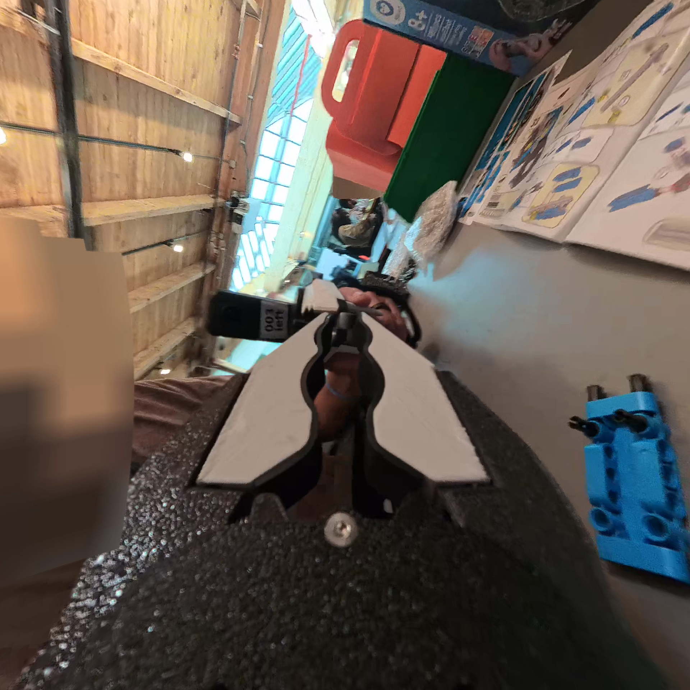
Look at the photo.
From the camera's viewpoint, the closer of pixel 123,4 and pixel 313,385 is pixel 313,385.
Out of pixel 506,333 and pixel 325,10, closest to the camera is pixel 506,333.
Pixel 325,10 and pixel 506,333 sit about 718 centimeters from each other.
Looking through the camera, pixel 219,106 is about 385 centimeters away.
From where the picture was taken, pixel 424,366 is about 10 centimeters away.
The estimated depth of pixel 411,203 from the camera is 49 centimeters.
